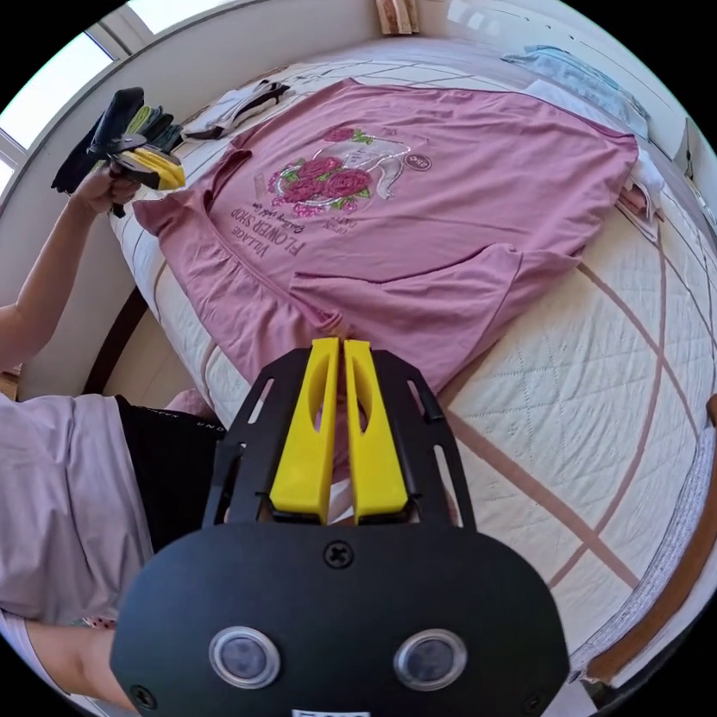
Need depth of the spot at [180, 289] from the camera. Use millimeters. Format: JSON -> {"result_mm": 256}
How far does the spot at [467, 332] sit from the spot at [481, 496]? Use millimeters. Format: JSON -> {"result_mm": 125}
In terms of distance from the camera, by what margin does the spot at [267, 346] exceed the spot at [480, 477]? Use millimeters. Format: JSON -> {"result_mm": 39}
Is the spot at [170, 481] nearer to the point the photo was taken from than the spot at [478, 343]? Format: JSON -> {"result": false}
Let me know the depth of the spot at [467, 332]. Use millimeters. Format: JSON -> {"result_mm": 166}
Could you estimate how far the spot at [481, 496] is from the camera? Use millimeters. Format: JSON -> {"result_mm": 153}
